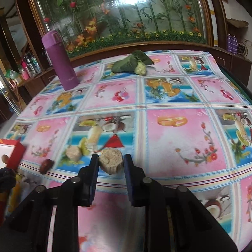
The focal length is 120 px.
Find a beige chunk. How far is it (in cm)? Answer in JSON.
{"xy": [110, 161], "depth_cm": 11.7}
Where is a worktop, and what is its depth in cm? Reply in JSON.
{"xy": [179, 135], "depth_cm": 16.0}
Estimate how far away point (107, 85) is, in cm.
33.5
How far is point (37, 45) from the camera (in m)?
1.054
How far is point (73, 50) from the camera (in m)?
1.105
